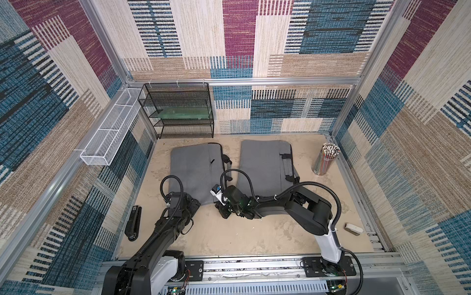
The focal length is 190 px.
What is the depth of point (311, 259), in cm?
76.9
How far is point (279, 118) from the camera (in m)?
1.19
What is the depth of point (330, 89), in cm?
103.3
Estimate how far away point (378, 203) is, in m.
0.90
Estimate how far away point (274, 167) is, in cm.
102.8
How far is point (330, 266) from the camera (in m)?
0.65
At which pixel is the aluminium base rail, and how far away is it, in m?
(254, 276), 0.743 m
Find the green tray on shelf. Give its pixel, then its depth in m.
(185, 113), 0.951 m
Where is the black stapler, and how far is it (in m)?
(136, 215), 0.876 m
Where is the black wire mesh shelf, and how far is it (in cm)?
(176, 110), 99.6 cm
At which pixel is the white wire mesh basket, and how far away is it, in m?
(99, 149), 0.713 m
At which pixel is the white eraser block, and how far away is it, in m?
(355, 230), 0.817 m
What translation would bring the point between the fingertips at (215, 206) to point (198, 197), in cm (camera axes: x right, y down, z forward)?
-9.2, -3.7, 1.7
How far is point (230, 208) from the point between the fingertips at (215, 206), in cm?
14.3
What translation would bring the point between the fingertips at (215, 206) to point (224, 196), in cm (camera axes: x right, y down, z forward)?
5.5, -8.9, -17.8
